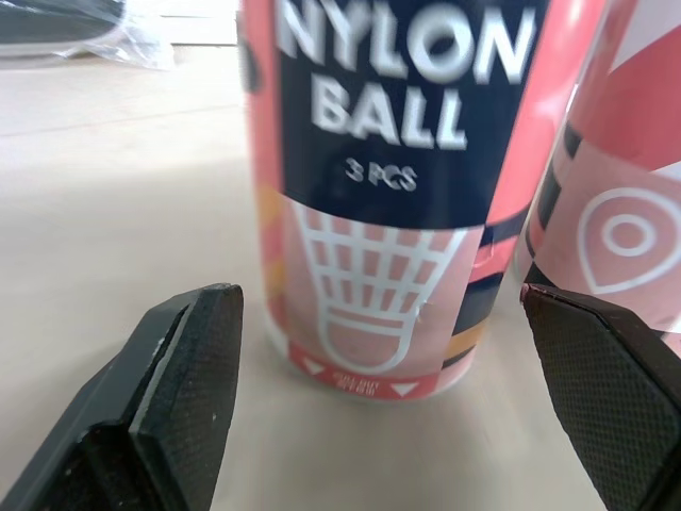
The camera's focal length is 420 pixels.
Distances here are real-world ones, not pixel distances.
distance from the spot at 653,272 to the spot at 478,249	5 centimeters
distance from the spot at 638,230 to the spot at 425,214	6 centimeters
depth of the spot at 549,355	9 centimeters
distant one of the spot at 478,249, the spot at 653,272	the spot at 653,272
nearer the camera, the spot at 638,230 or the spot at 425,214	the spot at 425,214
depth margin the spot at 42,66 over the spot at 335,311	19 centimeters
range the spot at 549,355 to the spot at 42,66	35 centimeters
